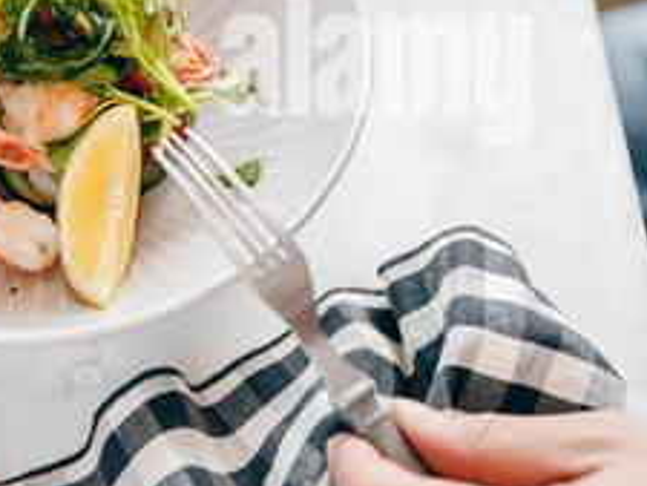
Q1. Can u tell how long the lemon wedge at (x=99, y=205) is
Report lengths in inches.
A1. 2.9 inches

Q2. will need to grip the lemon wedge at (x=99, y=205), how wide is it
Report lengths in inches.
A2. 1.2 inches

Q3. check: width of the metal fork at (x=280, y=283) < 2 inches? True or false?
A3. true

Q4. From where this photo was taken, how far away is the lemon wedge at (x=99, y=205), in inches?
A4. 33.3 inches

